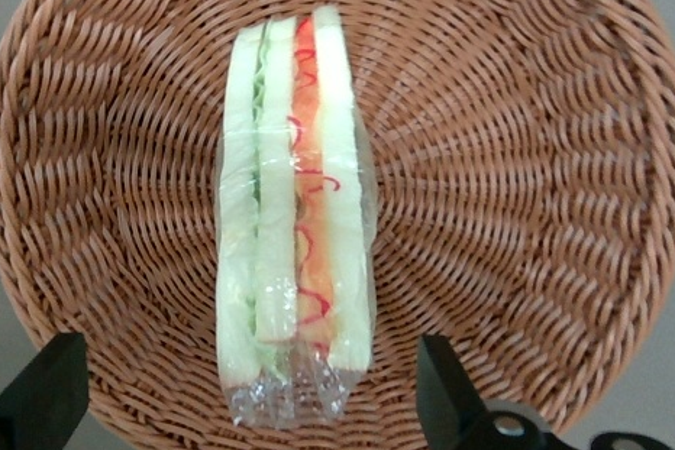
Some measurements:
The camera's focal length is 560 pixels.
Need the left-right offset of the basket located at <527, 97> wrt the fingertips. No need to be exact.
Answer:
That's 5 inches to the right.
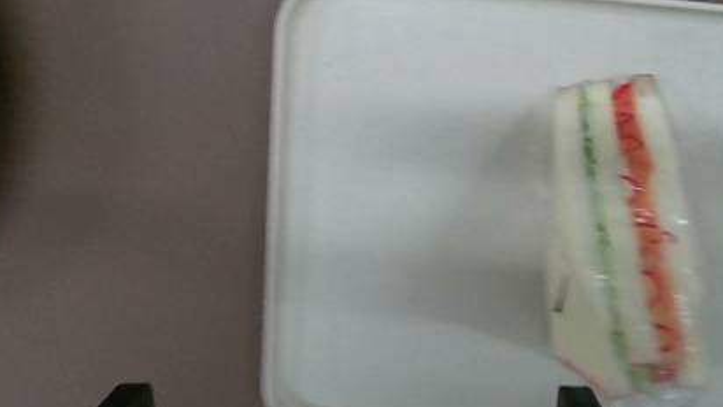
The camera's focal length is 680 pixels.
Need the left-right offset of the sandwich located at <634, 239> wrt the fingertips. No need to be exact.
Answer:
That's 4 inches to the right.
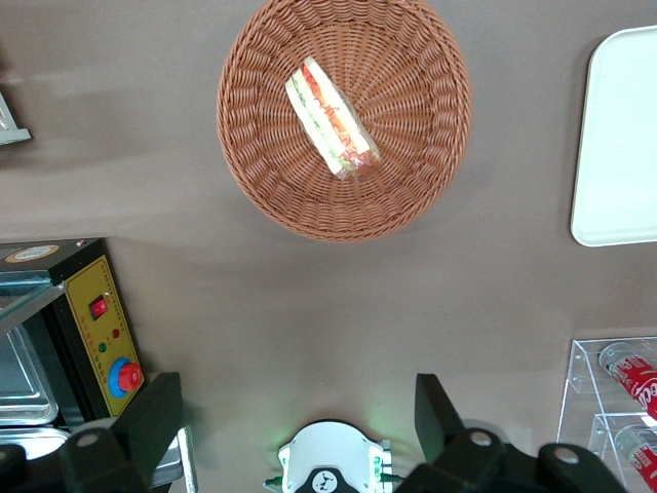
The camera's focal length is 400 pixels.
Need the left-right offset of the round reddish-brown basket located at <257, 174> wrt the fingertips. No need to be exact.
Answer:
That's 3 inches to the left.
